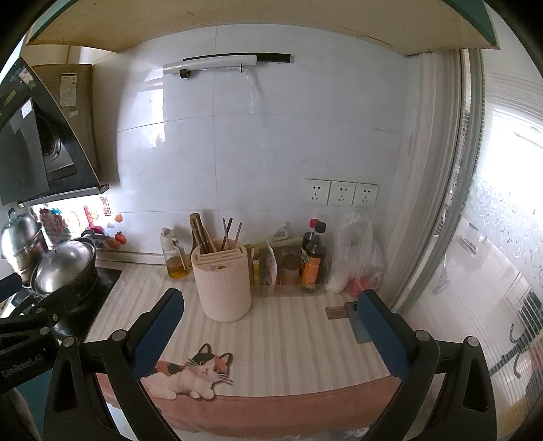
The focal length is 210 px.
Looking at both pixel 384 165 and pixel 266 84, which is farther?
pixel 384 165

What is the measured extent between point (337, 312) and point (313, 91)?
669 mm

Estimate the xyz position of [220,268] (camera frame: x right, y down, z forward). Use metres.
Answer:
(-0.123, 0.094, 0.496)

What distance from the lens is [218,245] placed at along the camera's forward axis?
0.58m

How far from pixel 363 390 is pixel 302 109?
77.7 centimetres

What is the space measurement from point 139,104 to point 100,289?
67.7 cm

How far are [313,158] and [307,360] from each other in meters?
0.57

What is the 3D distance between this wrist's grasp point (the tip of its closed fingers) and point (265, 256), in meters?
0.55

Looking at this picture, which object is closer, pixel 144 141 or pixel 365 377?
pixel 365 377

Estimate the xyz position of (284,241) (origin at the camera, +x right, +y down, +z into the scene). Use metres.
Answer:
(0.044, 0.039, 0.709)

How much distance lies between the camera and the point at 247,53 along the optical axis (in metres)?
0.41

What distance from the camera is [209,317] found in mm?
566

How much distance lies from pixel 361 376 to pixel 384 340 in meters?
0.52

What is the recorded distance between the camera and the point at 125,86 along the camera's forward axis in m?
0.41

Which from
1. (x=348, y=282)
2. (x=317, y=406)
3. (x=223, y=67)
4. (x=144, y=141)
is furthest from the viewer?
(x=348, y=282)

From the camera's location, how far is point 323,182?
628 mm

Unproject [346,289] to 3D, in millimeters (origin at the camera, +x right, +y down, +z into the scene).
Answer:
(257, 205, 664)

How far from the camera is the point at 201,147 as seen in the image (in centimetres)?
55.1

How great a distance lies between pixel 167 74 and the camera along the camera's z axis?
398 millimetres

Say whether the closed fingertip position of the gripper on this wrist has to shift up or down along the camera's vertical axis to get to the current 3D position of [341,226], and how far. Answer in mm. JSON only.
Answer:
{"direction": "up", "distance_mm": 48}

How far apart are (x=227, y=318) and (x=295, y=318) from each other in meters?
0.20

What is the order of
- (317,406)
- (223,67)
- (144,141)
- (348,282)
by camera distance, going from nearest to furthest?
(317,406), (223,67), (144,141), (348,282)

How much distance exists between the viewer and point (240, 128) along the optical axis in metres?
0.53

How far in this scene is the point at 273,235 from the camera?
0.71 metres

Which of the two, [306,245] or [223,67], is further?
[306,245]

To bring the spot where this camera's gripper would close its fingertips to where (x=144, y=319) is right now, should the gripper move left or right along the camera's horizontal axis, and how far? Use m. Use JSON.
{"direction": "left", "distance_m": 0.059}

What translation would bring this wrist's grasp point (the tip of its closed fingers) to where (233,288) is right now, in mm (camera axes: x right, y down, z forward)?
(-96, 113, 385)
